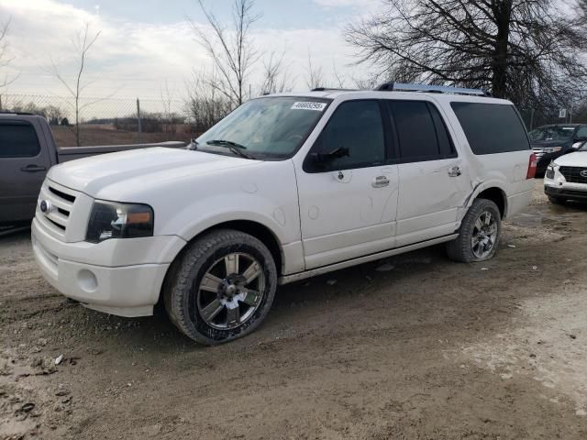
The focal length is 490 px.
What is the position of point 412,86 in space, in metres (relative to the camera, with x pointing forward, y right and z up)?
(5.12, 1.25, 1.40)

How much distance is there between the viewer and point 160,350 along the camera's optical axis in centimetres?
358

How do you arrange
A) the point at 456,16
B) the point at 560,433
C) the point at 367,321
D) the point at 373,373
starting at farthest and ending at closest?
the point at 456,16, the point at 367,321, the point at 373,373, the point at 560,433

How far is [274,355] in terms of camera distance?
351 centimetres

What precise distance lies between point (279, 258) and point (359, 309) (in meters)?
0.95

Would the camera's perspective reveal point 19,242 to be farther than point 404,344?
Yes

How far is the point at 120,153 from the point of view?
4379mm

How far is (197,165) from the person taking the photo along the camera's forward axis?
3.68m

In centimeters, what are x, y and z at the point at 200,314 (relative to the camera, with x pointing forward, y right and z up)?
(346, -66, -67)

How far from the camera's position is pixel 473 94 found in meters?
5.82

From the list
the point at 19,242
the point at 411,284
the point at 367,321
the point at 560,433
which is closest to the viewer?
the point at 560,433

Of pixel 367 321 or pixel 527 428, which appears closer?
pixel 527 428

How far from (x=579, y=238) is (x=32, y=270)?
728 cm

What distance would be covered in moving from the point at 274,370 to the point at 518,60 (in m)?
18.0

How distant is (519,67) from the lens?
1781cm

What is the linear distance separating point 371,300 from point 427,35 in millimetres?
16271

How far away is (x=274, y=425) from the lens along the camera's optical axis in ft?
9.00

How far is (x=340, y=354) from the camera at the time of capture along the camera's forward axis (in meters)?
3.54

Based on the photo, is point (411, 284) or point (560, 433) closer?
point (560, 433)

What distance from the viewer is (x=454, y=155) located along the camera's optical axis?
5.14m

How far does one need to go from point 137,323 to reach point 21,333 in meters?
0.86

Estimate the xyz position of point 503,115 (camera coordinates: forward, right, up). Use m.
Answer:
(5.96, 2.56, 1.28)

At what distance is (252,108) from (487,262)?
11.0ft
